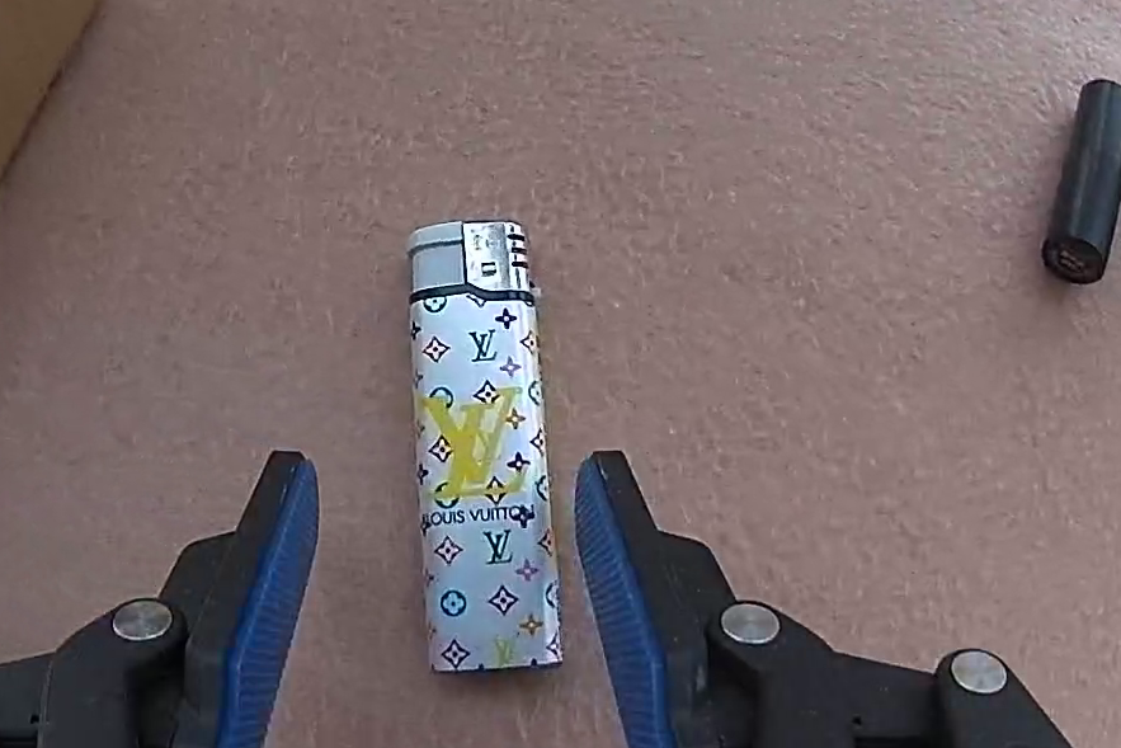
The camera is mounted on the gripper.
<question>If the black cylinder at 1100,147 stays put and the lighter at 479,405 is nudged so they touch, which way is the lighter at 479,405 nudged, right or left, as the camera sees it?</question>
<answer>Right.</answer>
<question>If this photo were printed on clear film and viewed from the back, would the black cylinder at 1100,147 be on the left or right of the lighter at 479,405?</question>
<answer>Left.</answer>
<question>With y measured upward from the image's bottom edge, is the y of the lighter at 479,405 less than the y of the black cylinder at 1100,147?</question>
<answer>Yes.</answer>
